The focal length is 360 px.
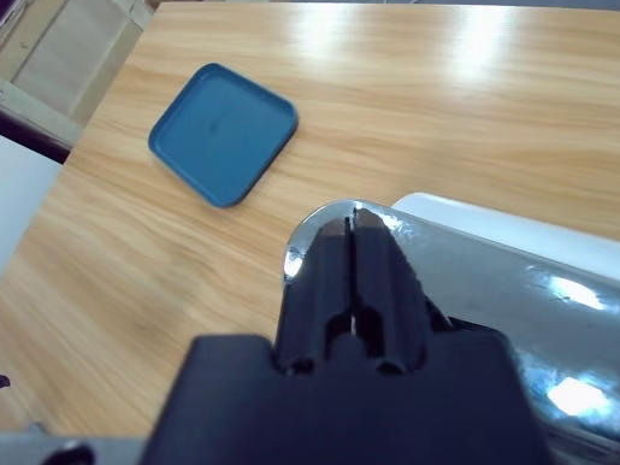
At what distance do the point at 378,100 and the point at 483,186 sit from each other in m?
0.170

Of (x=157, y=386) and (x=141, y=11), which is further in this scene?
(x=141, y=11)

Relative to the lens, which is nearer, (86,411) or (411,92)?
(411,92)

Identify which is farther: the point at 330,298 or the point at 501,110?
the point at 501,110

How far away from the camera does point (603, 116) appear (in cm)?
30.6

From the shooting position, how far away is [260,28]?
1.909 feet

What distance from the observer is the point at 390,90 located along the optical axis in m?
0.427

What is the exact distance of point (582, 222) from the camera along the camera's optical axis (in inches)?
11.19

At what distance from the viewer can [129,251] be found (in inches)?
21.30

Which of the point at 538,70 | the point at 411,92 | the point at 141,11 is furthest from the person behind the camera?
the point at 141,11

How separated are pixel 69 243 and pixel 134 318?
220 mm

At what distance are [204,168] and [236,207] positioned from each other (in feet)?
0.299

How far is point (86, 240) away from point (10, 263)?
201mm

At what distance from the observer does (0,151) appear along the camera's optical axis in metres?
0.682

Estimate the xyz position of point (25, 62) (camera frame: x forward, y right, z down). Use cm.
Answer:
(81.1, -59.2, -35.6)

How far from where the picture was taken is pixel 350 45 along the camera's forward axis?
1.581 ft

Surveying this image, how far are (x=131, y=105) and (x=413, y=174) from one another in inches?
21.16

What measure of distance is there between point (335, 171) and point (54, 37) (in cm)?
79.5

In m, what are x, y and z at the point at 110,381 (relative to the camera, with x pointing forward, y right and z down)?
(0.471, -0.253, 0.189)

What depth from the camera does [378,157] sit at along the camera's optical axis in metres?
0.403

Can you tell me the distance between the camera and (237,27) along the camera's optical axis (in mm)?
609

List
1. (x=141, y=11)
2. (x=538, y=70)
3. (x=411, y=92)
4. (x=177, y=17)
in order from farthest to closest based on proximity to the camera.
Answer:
(x=141, y=11), (x=177, y=17), (x=411, y=92), (x=538, y=70)

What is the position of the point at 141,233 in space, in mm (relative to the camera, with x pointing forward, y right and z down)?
(543, -241, 2)
